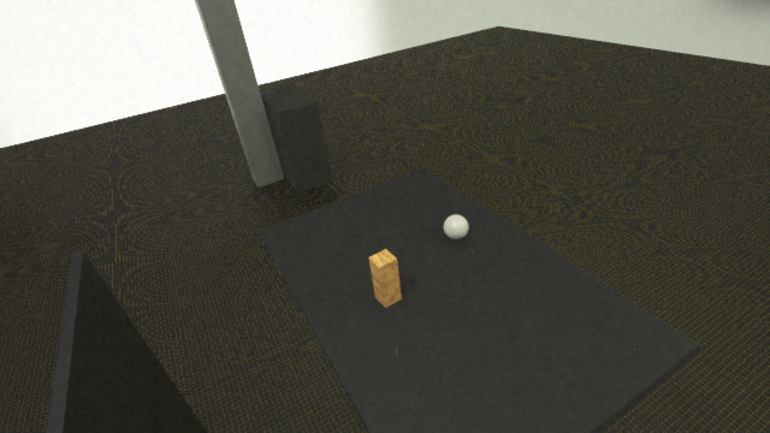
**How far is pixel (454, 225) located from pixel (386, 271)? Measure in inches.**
9.3 in

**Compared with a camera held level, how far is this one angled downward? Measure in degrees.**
35°

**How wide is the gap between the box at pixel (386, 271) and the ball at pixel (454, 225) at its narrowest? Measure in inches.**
7.5 in

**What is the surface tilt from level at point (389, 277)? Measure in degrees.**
90°

